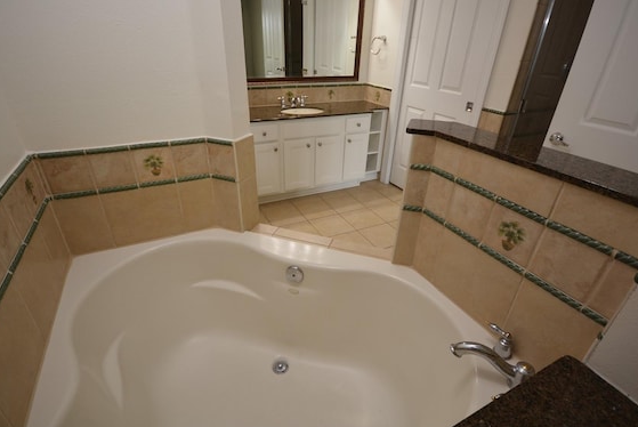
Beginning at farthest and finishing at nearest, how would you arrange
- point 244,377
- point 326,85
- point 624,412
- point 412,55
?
point 326,85 → point 412,55 → point 244,377 → point 624,412

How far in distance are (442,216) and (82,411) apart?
1.21m

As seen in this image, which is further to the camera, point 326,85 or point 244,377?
point 326,85

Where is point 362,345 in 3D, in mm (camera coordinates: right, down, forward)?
(189, 571, 1398)

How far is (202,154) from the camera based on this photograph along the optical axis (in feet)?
4.50

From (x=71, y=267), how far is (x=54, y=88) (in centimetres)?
66

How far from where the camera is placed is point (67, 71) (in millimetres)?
1062

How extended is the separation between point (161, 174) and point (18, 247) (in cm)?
54

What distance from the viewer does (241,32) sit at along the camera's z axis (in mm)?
1206

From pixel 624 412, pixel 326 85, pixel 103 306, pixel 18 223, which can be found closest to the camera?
pixel 624 412

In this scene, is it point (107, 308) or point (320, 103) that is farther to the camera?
point (320, 103)

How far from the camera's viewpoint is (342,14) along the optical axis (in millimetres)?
2688

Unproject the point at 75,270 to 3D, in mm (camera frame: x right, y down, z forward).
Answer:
(-942, 218, 1236)

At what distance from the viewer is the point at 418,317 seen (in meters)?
1.21

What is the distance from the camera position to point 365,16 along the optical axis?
2734 mm

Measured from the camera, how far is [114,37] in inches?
42.3

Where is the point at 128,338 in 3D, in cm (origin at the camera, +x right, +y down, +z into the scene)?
(-74, 48, 124)

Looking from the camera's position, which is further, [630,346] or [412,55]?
[412,55]

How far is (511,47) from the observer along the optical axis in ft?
5.99

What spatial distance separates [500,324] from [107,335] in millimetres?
1345

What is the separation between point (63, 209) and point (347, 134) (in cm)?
197

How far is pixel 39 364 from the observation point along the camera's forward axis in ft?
2.91

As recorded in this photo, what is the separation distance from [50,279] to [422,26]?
254 centimetres
